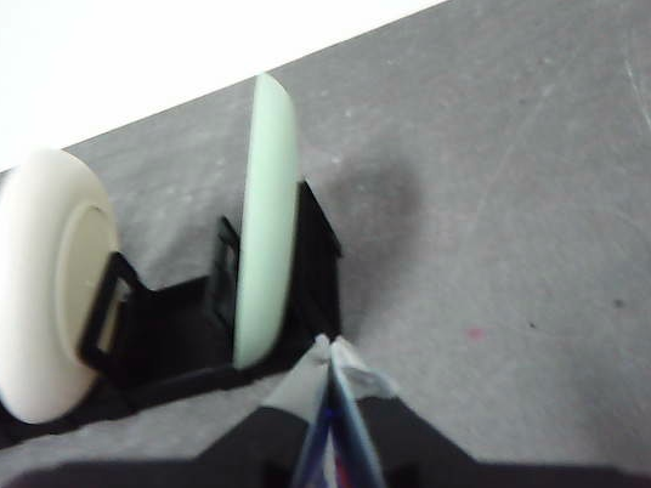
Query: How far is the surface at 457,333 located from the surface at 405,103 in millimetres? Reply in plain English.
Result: The distance is about 306 mm.
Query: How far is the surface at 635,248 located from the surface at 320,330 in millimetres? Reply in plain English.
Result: The distance is about 216 mm.
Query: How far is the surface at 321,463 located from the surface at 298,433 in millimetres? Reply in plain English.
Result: The distance is about 31 mm.
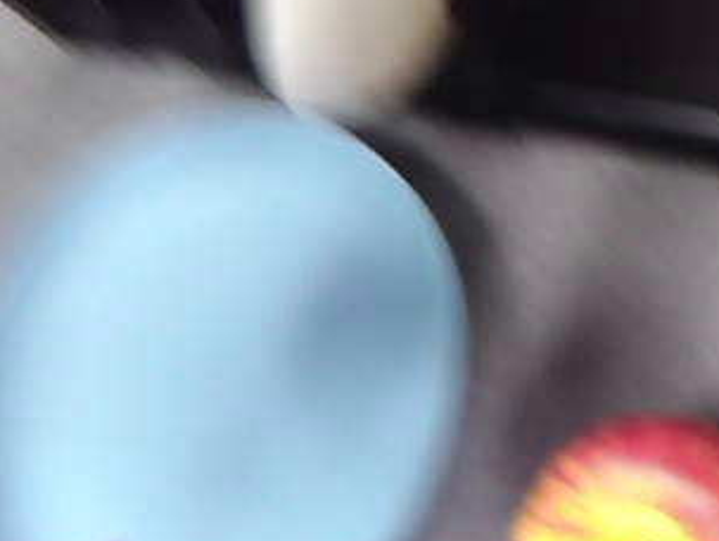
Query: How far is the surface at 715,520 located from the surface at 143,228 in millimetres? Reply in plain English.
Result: The distance is about 255 mm.
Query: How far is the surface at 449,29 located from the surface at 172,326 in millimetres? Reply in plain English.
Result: The distance is about 146 mm.
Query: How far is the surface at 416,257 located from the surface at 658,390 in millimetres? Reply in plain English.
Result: The distance is about 92 mm.
